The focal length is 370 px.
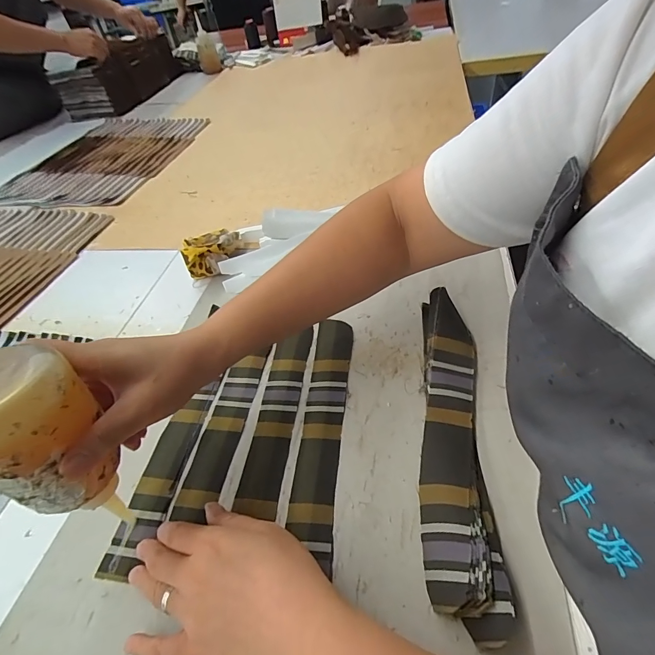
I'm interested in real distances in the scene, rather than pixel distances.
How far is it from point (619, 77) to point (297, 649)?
31.0cm

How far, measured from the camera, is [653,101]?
165mm

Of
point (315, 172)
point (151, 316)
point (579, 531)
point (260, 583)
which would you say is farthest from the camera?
point (315, 172)

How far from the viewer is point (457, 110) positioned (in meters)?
0.739

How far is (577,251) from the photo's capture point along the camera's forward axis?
0.181m

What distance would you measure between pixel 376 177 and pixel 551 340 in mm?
525

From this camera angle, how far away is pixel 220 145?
0.845 m

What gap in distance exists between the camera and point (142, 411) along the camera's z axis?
0.234 metres

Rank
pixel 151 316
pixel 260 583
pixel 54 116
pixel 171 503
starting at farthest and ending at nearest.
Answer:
pixel 54 116 > pixel 151 316 > pixel 171 503 > pixel 260 583

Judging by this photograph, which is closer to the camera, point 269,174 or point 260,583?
point 260,583

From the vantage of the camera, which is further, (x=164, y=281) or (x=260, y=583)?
(x=164, y=281)

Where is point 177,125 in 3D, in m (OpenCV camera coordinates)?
(-0.378, -0.509, 0.943)

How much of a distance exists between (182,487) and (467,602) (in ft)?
0.727

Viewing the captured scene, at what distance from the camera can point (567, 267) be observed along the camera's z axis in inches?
7.22

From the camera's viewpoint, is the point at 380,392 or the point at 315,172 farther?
the point at 315,172

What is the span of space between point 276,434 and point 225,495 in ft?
0.203

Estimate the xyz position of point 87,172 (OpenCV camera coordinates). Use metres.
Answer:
(-0.499, -0.323, 0.778)

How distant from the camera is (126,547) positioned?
0.282m

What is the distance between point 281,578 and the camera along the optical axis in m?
0.205

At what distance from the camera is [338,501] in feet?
0.926

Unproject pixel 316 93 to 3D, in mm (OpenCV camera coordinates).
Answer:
(-27, -605, 967)

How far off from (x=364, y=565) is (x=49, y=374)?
0.224 m

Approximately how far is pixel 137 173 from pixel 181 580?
0.775 metres
